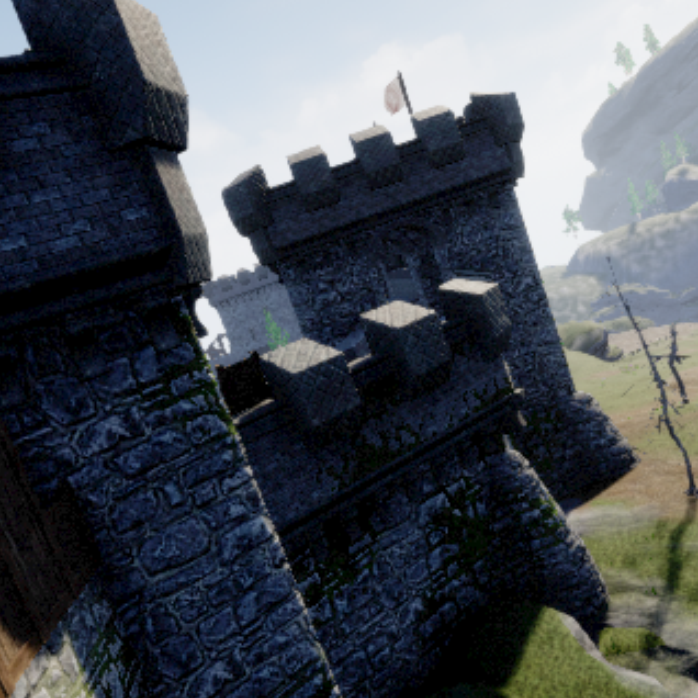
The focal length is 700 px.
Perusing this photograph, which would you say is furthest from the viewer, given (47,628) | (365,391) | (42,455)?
(365,391)

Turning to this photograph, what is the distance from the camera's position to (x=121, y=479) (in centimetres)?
924

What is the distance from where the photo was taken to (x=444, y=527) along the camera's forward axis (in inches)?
727

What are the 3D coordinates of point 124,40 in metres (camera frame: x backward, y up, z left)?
(-8.80, 3.69, 2.68)

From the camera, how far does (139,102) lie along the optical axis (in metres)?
8.89

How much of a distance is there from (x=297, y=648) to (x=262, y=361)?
23.9 ft

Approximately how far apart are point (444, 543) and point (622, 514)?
8.61m

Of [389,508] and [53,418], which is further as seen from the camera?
[389,508]

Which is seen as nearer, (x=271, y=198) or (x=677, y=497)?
(x=677, y=497)

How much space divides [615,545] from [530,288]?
1096cm

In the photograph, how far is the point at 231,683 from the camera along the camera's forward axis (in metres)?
9.71

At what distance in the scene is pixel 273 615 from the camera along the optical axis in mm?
10135

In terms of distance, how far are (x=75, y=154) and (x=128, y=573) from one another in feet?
17.4

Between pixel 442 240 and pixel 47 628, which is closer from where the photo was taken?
pixel 47 628

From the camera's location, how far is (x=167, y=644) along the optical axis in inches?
367

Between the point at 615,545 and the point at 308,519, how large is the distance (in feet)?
37.5

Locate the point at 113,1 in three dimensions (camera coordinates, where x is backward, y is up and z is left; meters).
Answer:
(-8.77, 4.14, 2.79)

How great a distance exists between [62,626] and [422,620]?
12.1 meters

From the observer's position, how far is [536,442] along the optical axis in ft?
92.6

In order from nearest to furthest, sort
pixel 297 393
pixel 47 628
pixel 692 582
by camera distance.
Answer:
pixel 47 628
pixel 297 393
pixel 692 582

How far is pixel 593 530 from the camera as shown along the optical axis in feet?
76.0

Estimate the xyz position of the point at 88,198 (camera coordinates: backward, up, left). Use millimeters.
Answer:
(-8920, 1825, 3159)

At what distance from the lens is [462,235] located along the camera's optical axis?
28.0 metres
